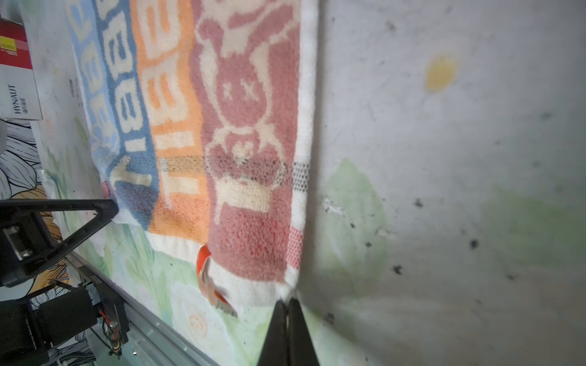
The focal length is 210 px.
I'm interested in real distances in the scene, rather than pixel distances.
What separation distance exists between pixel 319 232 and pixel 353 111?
4.7cm

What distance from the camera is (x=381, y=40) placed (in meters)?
0.064

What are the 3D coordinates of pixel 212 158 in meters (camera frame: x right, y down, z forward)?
(-0.040, -0.018, 0.110)

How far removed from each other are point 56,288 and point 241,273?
717 millimetres

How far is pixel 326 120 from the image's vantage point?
77 mm

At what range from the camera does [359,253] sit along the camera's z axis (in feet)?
0.265

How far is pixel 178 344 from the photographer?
0.679 ft

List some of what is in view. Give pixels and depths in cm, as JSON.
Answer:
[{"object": "orange tag", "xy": [203, 263], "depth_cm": 12.3}]

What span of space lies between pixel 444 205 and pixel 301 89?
2.39 inches

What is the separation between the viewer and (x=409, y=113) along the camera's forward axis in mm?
63

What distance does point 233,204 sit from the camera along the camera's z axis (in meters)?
0.106

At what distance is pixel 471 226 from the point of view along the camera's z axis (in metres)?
0.060

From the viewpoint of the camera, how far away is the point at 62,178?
1.173 feet

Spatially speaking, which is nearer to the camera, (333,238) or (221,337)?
(333,238)

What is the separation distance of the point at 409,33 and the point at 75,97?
1.102ft

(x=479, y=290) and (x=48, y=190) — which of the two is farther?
(x=48, y=190)

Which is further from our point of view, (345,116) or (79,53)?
(79,53)

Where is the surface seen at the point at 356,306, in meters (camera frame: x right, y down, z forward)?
(0.029, 0.044, 0.086)
